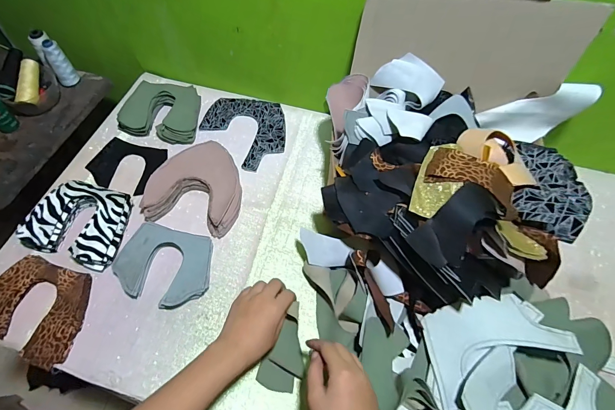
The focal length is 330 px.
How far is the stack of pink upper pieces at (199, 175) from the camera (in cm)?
63.2
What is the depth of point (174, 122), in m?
0.70
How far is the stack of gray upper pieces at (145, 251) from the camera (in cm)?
54.7
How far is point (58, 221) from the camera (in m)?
0.56
